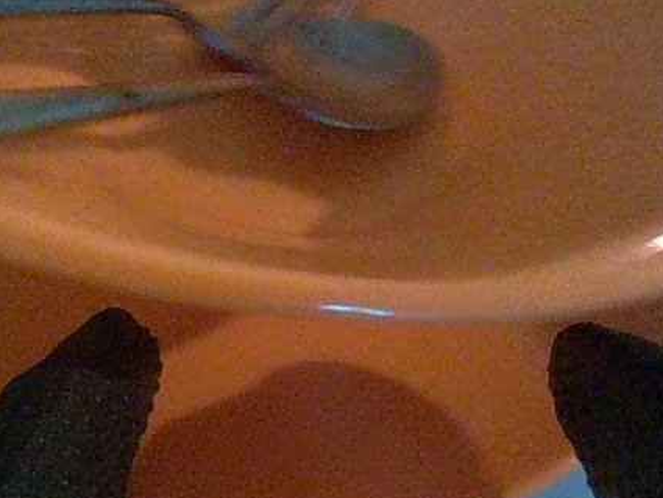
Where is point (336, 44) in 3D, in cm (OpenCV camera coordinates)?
(0.1, -4.3, 13.7)

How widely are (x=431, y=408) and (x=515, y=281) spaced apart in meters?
0.043

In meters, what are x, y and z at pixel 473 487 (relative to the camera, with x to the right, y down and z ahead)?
(0.022, 0.038, 0.098)

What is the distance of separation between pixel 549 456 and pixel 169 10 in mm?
110

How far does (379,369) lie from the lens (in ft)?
0.366

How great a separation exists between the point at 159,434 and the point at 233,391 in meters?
0.014

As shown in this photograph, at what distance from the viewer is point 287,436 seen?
10.1 centimetres

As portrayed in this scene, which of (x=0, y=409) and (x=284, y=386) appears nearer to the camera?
(x=0, y=409)

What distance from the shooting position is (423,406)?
0.351 ft

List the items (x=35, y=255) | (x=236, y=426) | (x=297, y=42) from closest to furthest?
(x=35, y=255) < (x=236, y=426) < (x=297, y=42)

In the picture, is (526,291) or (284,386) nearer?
(526,291)

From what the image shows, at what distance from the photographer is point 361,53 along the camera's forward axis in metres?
0.138

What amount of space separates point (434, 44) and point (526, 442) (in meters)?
0.093

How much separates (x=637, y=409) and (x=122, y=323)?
70 millimetres

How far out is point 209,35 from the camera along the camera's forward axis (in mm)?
132

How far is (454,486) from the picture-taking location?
0.098 meters

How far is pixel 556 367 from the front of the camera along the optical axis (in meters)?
0.098

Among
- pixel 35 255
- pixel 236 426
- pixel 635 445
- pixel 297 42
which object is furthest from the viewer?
pixel 297 42

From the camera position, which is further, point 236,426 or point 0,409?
point 236,426

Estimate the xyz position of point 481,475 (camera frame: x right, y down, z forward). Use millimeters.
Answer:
(24, 36, 99)

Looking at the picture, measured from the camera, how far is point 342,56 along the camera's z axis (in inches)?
5.34

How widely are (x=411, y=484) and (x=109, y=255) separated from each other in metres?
0.064

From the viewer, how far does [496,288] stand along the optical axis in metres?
0.070
